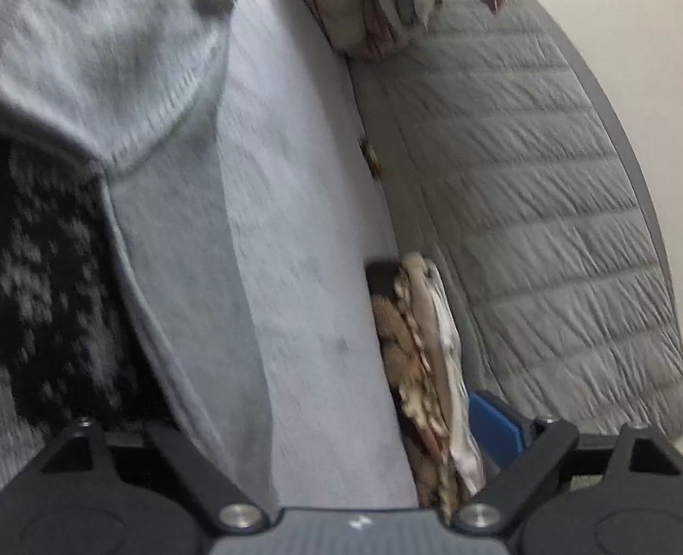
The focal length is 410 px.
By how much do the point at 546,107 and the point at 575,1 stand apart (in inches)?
23.17

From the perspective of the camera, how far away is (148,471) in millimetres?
84

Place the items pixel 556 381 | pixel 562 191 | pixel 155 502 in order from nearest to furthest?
pixel 155 502 → pixel 556 381 → pixel 562 191

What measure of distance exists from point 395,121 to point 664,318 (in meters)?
0.76

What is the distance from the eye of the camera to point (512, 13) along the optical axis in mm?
950

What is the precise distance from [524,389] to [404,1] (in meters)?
0.80

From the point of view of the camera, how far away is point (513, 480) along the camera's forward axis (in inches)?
2.64

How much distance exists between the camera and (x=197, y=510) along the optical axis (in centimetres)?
6.7

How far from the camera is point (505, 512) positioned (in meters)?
0.06

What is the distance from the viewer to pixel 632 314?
0.72 meters

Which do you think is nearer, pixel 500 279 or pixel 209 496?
pixel 209 496

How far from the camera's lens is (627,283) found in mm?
741

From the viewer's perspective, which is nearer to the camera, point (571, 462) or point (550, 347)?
point (571, 462)

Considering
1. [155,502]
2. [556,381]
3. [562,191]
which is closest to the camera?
[155,502]

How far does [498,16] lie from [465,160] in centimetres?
54.5

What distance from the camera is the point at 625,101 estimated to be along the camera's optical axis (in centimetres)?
86.7

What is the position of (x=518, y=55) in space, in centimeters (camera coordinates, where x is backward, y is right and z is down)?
(-90.5, 45.9, -59.8)

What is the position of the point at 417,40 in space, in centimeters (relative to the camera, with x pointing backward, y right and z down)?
(-93.5, 19.0, -62.2)

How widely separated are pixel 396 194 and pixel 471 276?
226 millimetres

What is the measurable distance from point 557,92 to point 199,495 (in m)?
1.11

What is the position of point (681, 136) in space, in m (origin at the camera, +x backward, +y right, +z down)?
(-0.809, 0.944, -0.419)

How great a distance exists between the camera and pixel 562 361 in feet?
2.34
